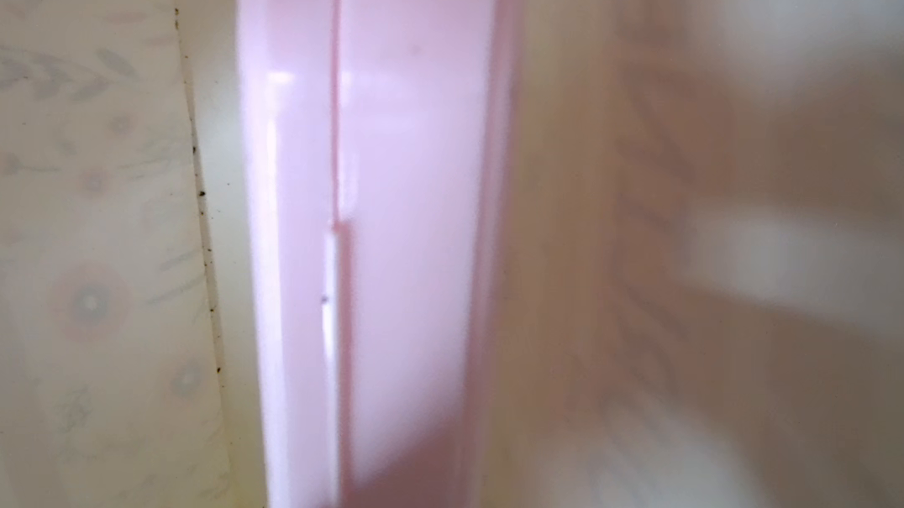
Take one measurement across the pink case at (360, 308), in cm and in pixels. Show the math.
Actual size ≈ 3.0 cm
Endpoints: (255, 308), (491, 308)
Size in the image = 491 − 255 = 236 px
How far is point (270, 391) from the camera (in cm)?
7.3
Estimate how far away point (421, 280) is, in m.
0.070
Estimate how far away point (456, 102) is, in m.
0.064
